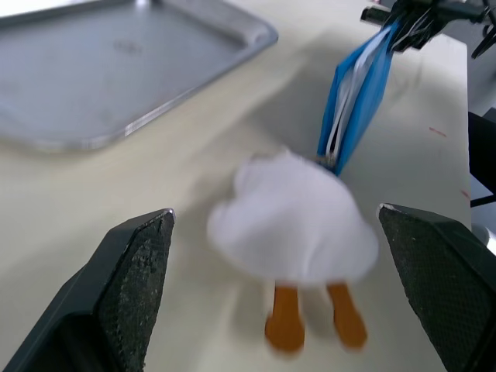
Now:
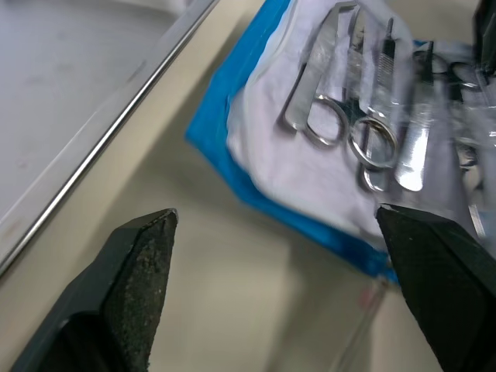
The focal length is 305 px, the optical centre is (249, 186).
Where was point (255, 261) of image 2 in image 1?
[262, 146]
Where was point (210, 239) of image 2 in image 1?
[245, 132]
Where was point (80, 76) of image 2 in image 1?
[190, 53]
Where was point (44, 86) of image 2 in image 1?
[171, 51]
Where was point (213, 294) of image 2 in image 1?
[242, 149]
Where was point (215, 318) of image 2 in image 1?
[241, 156]
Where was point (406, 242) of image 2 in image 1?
on the gripper
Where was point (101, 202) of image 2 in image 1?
[198, 105]
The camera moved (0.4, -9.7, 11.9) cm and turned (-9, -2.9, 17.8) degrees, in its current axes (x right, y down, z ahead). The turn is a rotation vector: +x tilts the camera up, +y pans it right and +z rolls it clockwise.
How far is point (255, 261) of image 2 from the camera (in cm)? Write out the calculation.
Same point in image 1: (262, 146)
Lens distortion: small
Without the rotation = (262, 146) rotated by (9, 2.9, -17.8) degrees = (257, 92)
Parallax in y = 92 - 261 = -169 px
Pixels from centre = 92 - 186 = -94 px
Depth = (focal length × move down - pixels from centre × move ahead) / parallax = (305 × (-9.7) - (-94) × 11.9) / (-169) = (-2958.5 - (-1118.6)) / (-169) = -1839.9 / (-169) = 10.9 cm
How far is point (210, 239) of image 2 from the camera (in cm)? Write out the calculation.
Same point in image 1: (245, 132)
Lens distortion: small
Without the rotation = (245, 132) rotated by (9, 2.9, -17.8) degrees = (236, 83)
Parallax in y = 83 - 239 = -156 px
Pixels from centre = 83 - 186 = -103 px
Depth = (focal length × move down - pixels from centre × move ahead) / parallax = (305 × (-9.7) - (-103) × 11.9) / (-156) = (-2958.5 - (-1225.7)) / (-156) = -1732.8 / (-156) = 11.1 cm
